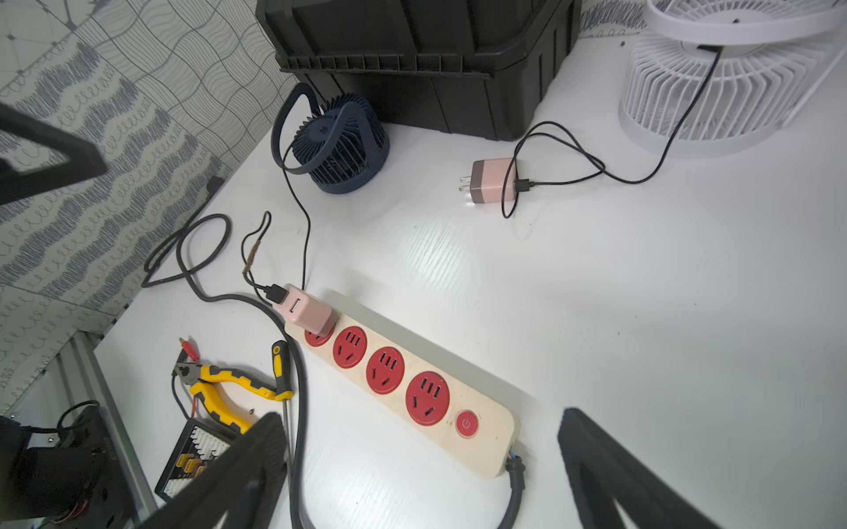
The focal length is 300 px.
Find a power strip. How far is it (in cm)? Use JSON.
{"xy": [472, 426], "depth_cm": 22.0}
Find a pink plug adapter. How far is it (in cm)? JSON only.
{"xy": [301, 309], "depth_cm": 26.6}
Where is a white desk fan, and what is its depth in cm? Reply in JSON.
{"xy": [766, 83], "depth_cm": 22.5}
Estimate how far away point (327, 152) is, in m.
0.358
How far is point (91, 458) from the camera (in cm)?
35.7
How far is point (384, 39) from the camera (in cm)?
33.3
